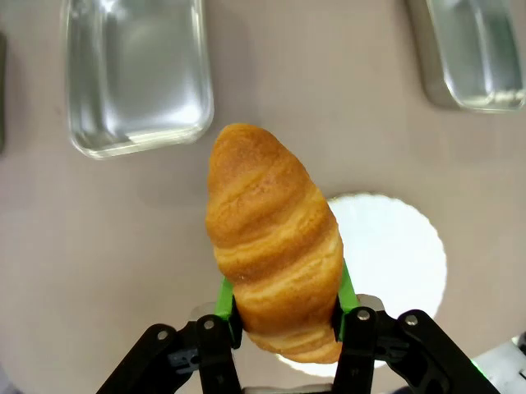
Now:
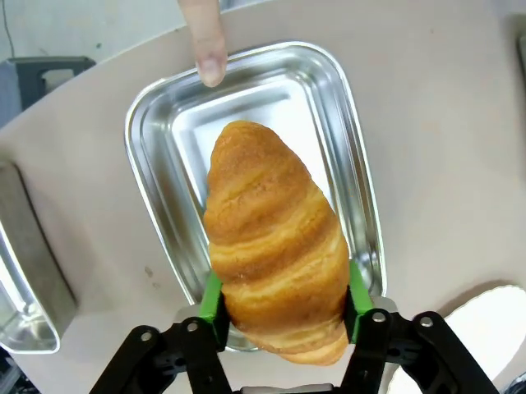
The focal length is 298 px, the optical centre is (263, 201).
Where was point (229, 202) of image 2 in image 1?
moved
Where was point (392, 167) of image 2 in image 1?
[253, 47]
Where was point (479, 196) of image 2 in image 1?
[349, 90]
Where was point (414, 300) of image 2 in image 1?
hidden
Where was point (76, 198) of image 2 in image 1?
[34, 57]
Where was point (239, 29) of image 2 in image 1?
out of view
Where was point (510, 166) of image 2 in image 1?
[389, 73]
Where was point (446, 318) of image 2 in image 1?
hidden
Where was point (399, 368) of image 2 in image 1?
hidden
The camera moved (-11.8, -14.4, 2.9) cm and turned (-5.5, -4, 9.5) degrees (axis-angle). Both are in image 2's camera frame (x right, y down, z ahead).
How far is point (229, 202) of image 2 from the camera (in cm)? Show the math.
Same point in image 1: it moved, so can't triangulate
Depth by eye ~ 10.9 cm
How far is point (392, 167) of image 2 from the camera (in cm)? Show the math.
Same point in image 1: (253, 47)
Lens distortion: too large to triangulate
Depth by eye ~ 21.6 cm
